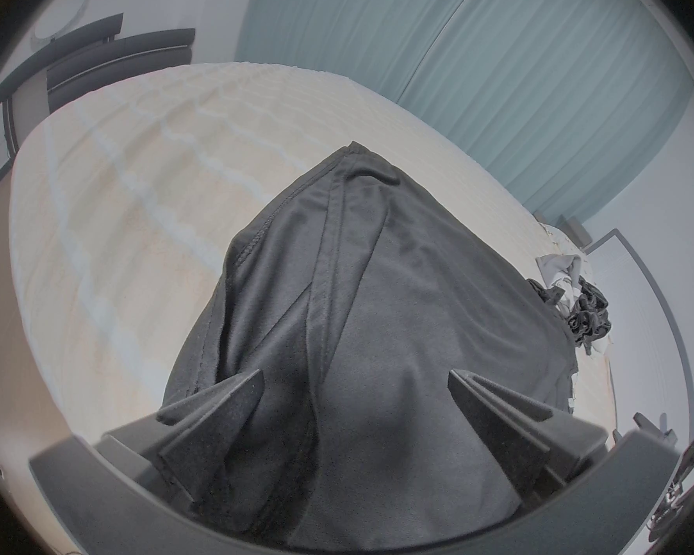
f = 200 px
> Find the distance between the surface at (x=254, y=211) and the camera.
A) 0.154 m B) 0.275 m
A
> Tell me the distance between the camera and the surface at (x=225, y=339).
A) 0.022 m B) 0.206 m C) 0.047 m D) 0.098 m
D
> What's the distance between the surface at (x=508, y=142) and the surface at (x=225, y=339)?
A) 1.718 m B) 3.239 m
A
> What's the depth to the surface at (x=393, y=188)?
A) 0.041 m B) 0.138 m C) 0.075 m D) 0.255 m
D
